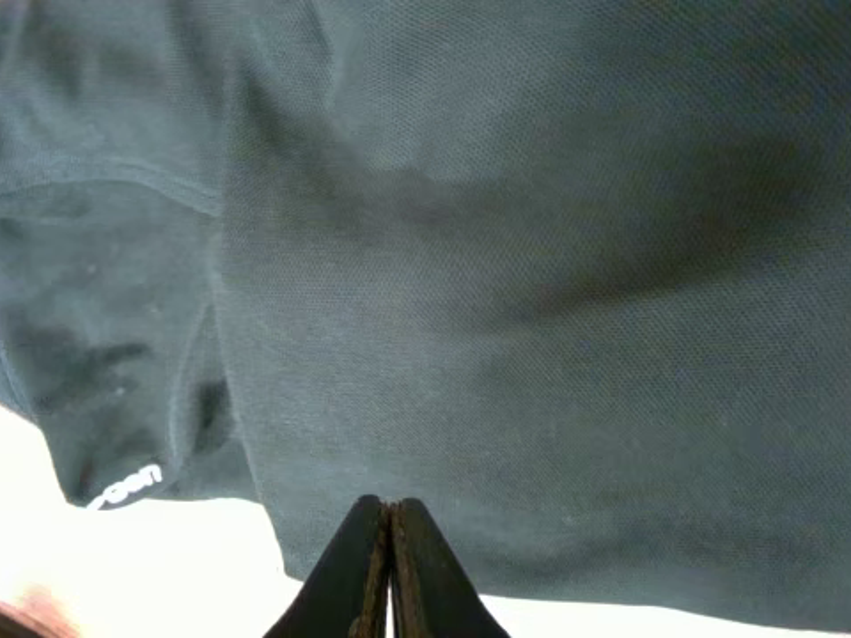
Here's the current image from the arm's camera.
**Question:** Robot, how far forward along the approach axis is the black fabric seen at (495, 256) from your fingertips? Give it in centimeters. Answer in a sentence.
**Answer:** The forward distance from the fingertips along the gripper's axis to the black fabric seen at (495, 256) is 7.0cm.

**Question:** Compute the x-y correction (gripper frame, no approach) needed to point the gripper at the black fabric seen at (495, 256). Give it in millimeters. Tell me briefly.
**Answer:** You'd move 28mm right and 24mm up.

